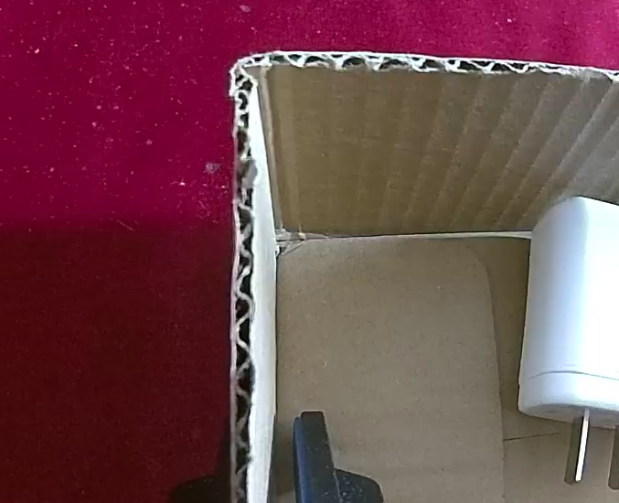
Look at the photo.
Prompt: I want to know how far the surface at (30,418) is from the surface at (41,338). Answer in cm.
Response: roughly 2.1 centimeters

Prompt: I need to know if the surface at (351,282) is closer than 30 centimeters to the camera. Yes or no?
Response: yes

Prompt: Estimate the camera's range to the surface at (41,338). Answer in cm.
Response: roughly 13.7 centimeters

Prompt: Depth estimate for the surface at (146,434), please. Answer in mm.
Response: roughly 129 millimeters

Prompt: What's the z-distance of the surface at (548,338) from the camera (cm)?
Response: roughly 11.4 centimeters

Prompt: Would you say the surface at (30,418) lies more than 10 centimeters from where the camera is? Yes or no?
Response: yes

